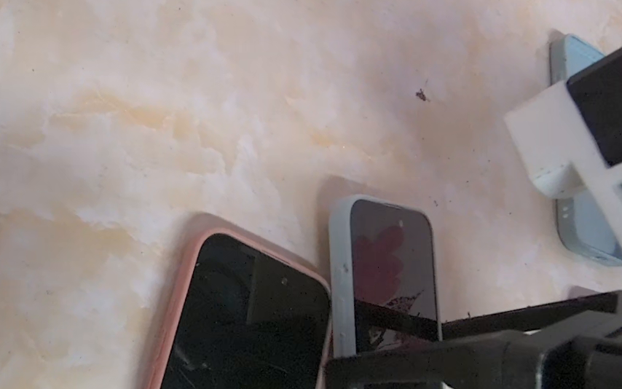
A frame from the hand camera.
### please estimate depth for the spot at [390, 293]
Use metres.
~0.243 metres

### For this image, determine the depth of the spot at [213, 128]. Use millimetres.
~216 millimetres

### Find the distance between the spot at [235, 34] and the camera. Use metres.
~0.235 metres

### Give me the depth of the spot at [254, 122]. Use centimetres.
~23.2 centimetres

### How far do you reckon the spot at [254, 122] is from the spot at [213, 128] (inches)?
~0.9 inches

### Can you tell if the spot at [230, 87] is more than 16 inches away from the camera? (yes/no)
No

